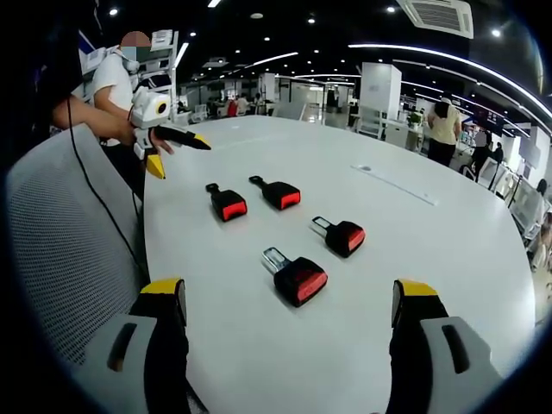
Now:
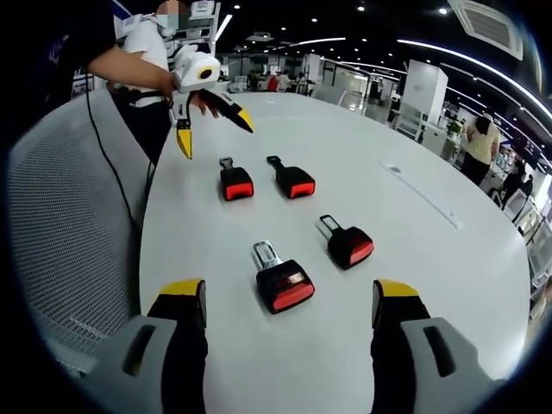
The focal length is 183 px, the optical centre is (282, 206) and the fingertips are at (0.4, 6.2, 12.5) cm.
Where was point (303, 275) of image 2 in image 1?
[315, 267]
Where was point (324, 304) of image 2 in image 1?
[338, 288]
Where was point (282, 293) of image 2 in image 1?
[301, 285]
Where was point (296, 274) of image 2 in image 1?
[309, 267]
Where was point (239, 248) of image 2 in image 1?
[247, 259]
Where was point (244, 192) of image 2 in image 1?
[239, 211]
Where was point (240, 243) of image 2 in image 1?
[246, 254]
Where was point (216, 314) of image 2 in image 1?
[241, 314]
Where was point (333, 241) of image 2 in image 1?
[329, 237]
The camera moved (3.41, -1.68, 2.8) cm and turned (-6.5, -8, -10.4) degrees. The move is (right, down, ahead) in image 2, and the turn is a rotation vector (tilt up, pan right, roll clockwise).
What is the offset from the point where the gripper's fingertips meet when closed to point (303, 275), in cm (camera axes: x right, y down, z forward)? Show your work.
In image 1: (315, 267)
Lens distortion: small
Without the rotation = (315, 267) rotated by (6.5, 8, 10.4) degrees = (331, 253)
Parallax in x = 331 - 303 = 28 px
Pixels from centre = 331 - 282 = 49 px
Depth = (focal length * move right - pixels from centre * move ahead) / parallax = (183 * 3.41 - 49 * 2.8) / 28 = (624.03 - 137.2) / 28 = 486.83 / 28 = 17.4 cm
Right of the camera: about 2.0 cm
Down from the camera: about 6.9 cm
Offset = (right, down, depth) - fingertips = (2.0, 6.9, 17.4) - (0.4, 6.2, 12.5) = (1.6, 0.7, 4.9) cm
Between the fingers? no
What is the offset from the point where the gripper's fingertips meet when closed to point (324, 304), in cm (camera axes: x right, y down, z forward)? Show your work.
In image 1: (338, 288)
Lens distortion: too large to triangulate
Depth by eye: about 18.2 cm
Right of the camera: about 4.7 cm
Down from the camera: about 11.1 cm
Offset = (right, down, depth) - fingertips = (4.7, 11.1, 18.2) - (0.4, 6.2, 12.5) = (4.3, 4.9, 5.7) cm
Between the fingers? no
